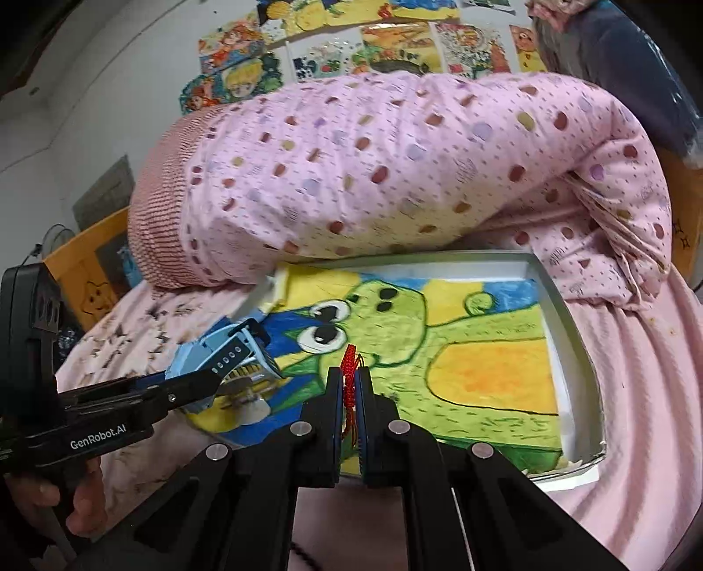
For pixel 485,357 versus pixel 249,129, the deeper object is pixel 249,129.
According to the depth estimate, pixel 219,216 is 0.29 m from the camera.
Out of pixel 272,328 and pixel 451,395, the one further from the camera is pixel 272,328.
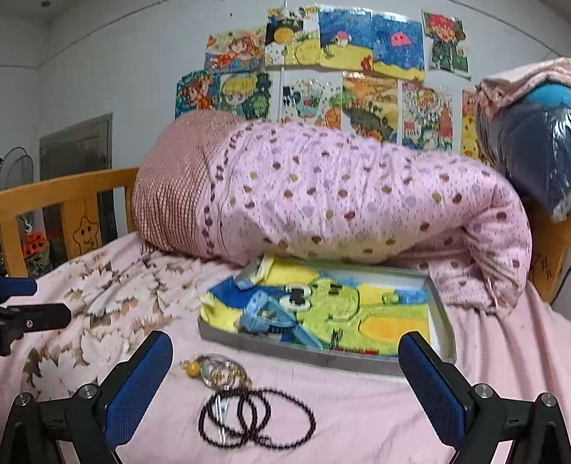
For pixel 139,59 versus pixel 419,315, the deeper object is pixel 139,59.
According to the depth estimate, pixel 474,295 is 0.40 m from the camera.
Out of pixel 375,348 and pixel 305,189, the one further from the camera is pixel 305,189.
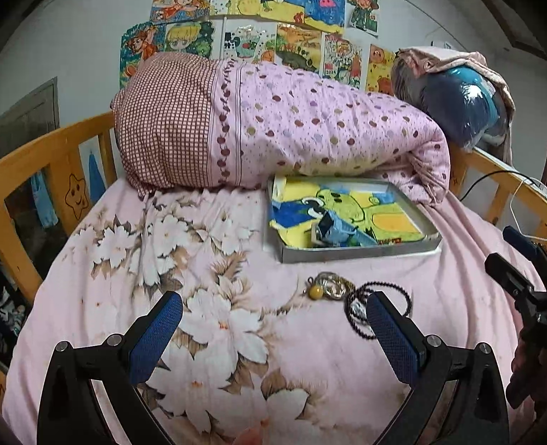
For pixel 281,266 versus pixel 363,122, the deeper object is pixel 363,122.
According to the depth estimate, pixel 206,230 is 0.38 m from the camera.
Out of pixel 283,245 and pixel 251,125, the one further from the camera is pixel 251,125.
